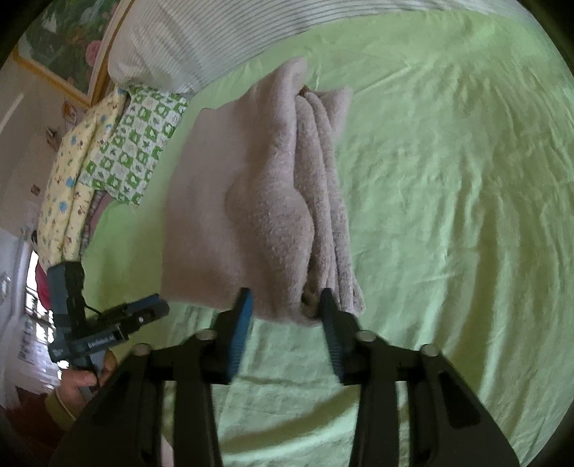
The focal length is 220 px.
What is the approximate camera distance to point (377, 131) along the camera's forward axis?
0.560 feet

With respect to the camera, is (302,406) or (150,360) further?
(302,406)

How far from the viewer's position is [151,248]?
33.0 cm

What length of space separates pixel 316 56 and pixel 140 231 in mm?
460

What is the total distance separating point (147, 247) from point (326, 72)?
0.401m

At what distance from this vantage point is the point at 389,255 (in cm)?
15.0

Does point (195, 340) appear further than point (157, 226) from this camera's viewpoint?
No

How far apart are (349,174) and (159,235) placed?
0.310 metres

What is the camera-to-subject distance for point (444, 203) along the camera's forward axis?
134mm

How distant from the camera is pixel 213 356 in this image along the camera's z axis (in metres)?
0.075

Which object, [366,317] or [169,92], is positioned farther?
[169,92]

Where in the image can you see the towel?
[251,201]

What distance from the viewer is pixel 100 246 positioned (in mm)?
469

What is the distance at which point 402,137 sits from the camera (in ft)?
0.516

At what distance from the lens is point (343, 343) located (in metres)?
0.075

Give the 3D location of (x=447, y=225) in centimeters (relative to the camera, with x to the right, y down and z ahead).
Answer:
(11.9, -0.8, 13.1)

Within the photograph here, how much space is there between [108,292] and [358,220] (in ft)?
1.898

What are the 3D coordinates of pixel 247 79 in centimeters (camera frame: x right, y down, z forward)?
(-7.0, -28.8, 33.2)
